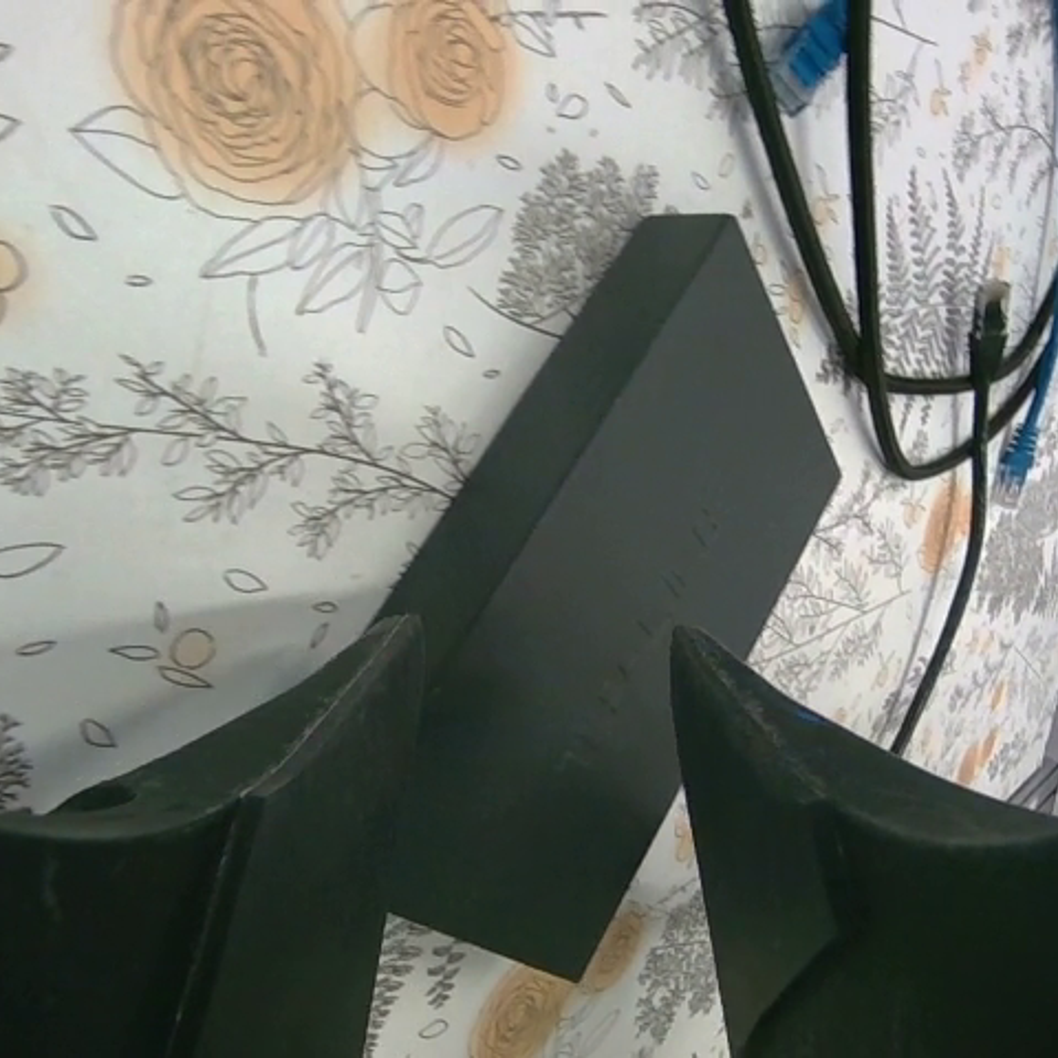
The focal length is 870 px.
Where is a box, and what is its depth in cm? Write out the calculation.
Pixel: (622, 508)
Opposite edges: (414, 922), (755, 267)
Apparent size = sqrt((755 - 414)^2 + (922 - 267)^2) = 738 px
True size: about 15.7 cm
Depth = focal length * true size / apparent size = 870 * 15.7 / 738 = 18.5 cm
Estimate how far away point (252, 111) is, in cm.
13.3
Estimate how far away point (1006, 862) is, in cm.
4.3
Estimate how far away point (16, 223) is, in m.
0.114
